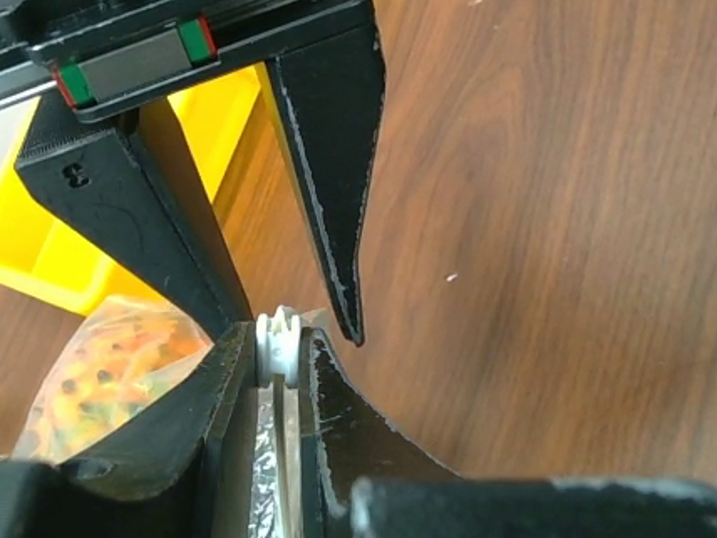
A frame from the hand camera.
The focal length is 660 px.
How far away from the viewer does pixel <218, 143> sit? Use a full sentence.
Pixel <218, 143> appears at a camera distance of 42.6 centimetres.

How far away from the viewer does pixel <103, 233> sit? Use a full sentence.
Pixel <103, 233> appears at a camera distance of 13.3 centimetres.

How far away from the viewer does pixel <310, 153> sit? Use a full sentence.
Pixel <310, 153> appears at a camera distance of 13.6 centimetres.

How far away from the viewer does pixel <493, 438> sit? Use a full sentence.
Pixel <493, 438> appears at a camera distance of 26.2 centimetres.

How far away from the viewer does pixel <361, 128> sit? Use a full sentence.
Pixel <361, 128> appears at a camera distance of 13.6 centimetres.

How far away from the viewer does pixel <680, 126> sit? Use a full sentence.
Pixel <680, 126> appears at a camera distance of 26.6 centimetres.

